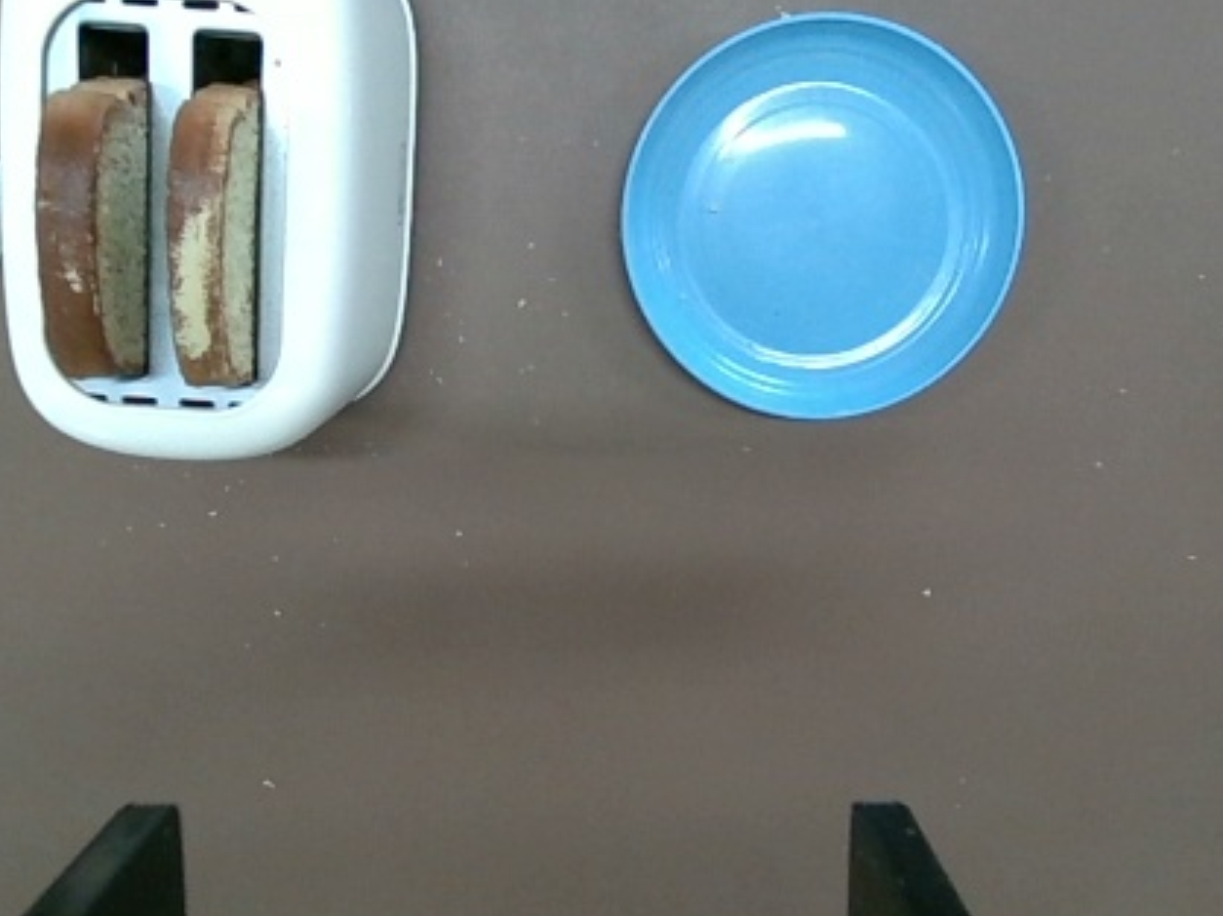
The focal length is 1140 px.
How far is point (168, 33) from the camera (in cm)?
41.1
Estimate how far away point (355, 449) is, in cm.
59.9
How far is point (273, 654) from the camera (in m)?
0.619
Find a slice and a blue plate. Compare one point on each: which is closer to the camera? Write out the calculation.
Slice: at (92, 153), depth ≈ 36.5 cm
Blue plate: at (826, 182), depth ≈ 57.2 cm
Depths: 36.5 < 57.2
Closer to the camera: slice
